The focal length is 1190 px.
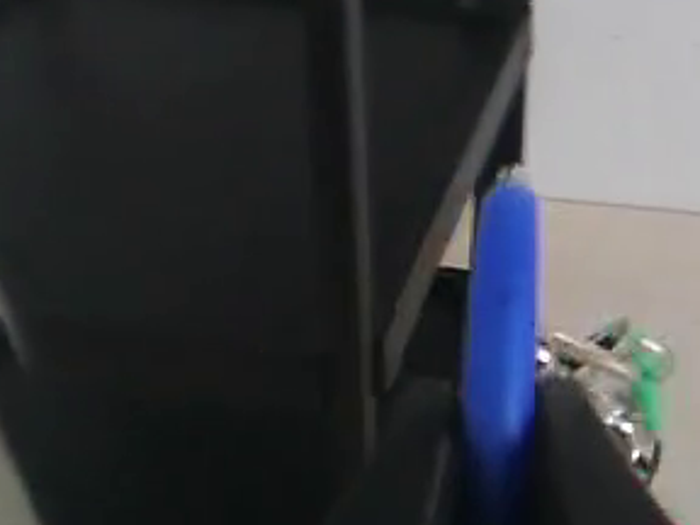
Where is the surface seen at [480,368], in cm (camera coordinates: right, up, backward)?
(1.2, -0.9, -10.7)

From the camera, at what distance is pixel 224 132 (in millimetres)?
433

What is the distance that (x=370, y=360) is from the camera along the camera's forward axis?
0.322 metres

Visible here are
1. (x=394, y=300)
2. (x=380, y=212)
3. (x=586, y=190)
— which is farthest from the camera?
(x=586, y=190)

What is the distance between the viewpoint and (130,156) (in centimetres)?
42.5

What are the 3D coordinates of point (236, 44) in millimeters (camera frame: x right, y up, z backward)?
(-46, 88, -488)

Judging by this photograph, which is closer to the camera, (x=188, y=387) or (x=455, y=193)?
(x=188, y=387)

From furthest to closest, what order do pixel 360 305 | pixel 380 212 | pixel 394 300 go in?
1. pixel 380 212
2. pixel 394 300
3. pixel 360 305

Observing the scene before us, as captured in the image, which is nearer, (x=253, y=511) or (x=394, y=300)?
(x=394, y=300)

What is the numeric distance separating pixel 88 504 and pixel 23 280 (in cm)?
17.3

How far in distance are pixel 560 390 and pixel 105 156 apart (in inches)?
13.16

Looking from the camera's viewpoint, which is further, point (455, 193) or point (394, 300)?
point (455, 193)

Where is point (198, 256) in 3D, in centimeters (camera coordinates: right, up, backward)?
(-4.6, 0.2, -37.3)

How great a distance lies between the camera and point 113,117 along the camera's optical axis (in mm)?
448

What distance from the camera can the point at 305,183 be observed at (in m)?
0.401

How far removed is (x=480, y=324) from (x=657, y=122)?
0.545 meters

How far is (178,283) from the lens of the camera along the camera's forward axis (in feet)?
1.191

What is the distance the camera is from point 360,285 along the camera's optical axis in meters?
0.299

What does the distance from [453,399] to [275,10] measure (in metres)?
0.418

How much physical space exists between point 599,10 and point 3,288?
13.81 inches

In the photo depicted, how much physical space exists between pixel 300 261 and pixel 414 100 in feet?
0.324

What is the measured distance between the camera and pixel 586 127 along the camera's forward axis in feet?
2.105

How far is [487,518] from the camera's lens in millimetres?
100
